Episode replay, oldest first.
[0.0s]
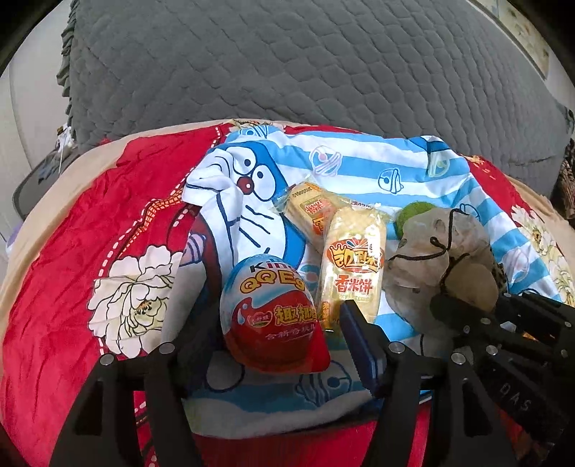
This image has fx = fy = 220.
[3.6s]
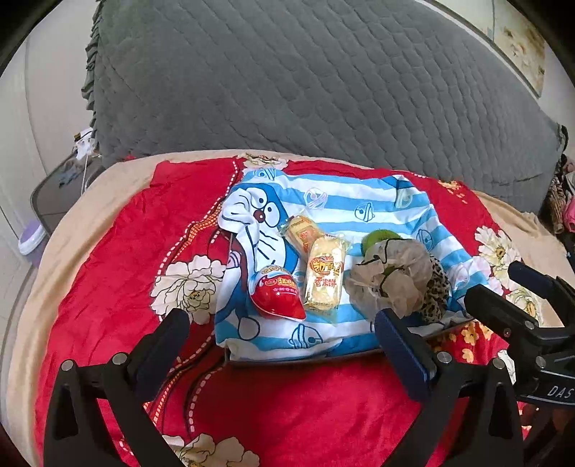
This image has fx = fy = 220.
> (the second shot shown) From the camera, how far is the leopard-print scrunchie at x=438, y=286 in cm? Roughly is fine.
22 cm
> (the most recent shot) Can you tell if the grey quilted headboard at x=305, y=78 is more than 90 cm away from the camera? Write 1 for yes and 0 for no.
0
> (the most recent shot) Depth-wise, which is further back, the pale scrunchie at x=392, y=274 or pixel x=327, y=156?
Pixel x=327, y=156
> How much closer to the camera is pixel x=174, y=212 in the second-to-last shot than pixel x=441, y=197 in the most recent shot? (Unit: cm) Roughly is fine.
22 cm
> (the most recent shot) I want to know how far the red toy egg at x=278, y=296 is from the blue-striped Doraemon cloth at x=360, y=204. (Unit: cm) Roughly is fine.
22 cm
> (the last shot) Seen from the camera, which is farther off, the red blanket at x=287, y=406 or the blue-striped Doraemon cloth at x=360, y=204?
The blue-striped Doraemon cloth
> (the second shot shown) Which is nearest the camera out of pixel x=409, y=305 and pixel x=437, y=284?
Pixel x=409, y=305
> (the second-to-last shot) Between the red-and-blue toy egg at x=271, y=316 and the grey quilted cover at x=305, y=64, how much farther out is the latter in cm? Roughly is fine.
23 cm
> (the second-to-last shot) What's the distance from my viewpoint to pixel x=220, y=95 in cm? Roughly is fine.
36 cm
